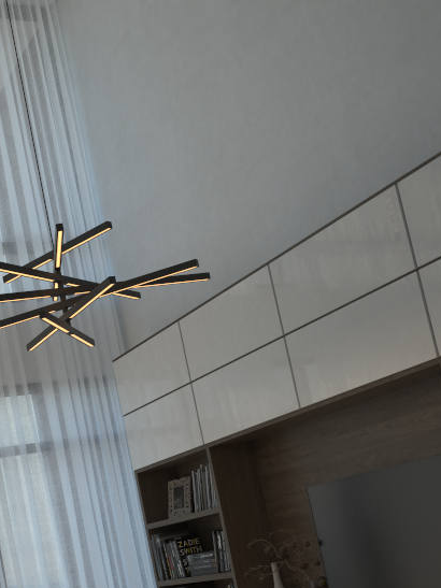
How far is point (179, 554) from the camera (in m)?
6.294
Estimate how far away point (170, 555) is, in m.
6.444
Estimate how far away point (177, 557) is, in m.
6.398
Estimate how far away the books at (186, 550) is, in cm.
626.9
